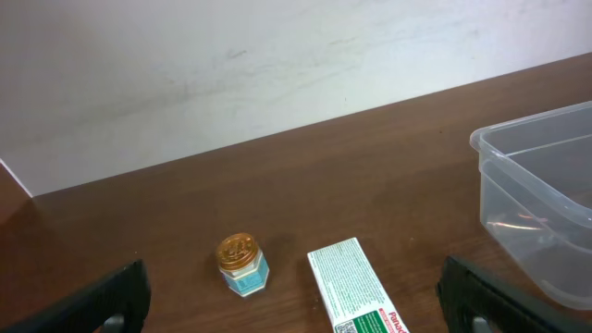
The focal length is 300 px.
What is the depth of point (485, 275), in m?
0.078
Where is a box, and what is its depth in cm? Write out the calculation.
Pixel: (363, 313)
Edge pixels: (325, 303), (380, 284)
Apparent span = √((380 - 325)² + (303 - 284)²) = 58 px
Real span ≈ 4.7 cm
Depth = focal length · real span / apparent span = 300 · 4.7 / 58 = 24.3 cm
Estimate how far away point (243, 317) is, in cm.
28.0
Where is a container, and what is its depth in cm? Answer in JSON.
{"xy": [533, 148], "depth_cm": 28.1}
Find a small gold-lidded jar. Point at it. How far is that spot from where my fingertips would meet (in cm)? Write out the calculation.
Where the fingertips would meet: pixel (293, 273), depth ≈ 9.5 cm
Small gold-lidded jar: pixel (239, 254), depth ≈ 28.1 cm
Forward = object depth - fingertip depth = 28.1 - 9.5 = 18.6 cm
Right of the fingertips ≈ -5.3 cm
Down from the fingertips ≈ 4.8 cm
Straight-line distance = √(forward² + right² + down²) = √(18.6² + (-5.3)² + 4.8²) = 19.9 cm
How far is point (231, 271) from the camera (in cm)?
27.6
